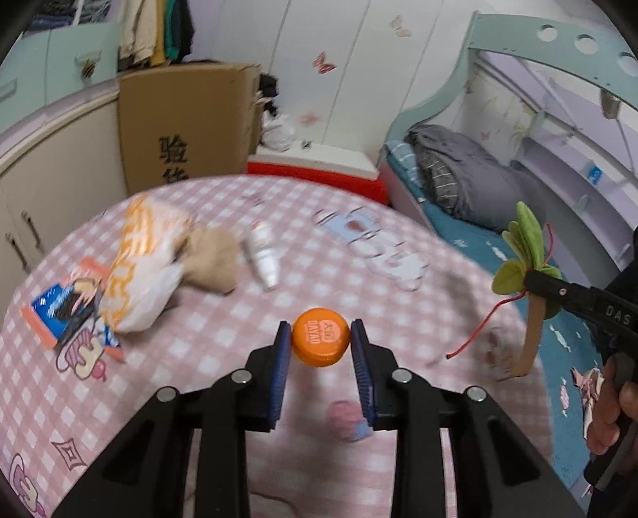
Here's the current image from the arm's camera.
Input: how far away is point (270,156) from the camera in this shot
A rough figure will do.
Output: 45 inches
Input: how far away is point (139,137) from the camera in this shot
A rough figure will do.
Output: 24 inches
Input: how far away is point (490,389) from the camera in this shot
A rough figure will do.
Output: 6 inches
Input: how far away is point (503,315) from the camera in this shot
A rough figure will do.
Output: 9 inches
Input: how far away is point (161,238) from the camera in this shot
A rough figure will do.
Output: 6 inches
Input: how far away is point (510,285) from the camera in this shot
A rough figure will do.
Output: 7 inches
